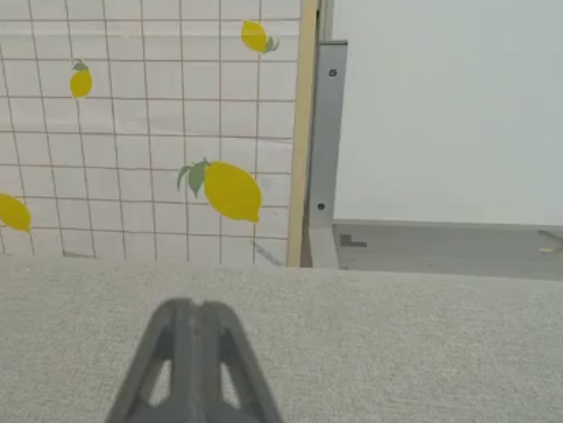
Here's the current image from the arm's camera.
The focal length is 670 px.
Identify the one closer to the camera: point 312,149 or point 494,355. point 494,355
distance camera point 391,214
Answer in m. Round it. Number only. 1.17
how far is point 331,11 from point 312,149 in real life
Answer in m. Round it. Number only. 0.20
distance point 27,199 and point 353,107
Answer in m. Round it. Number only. 0.52
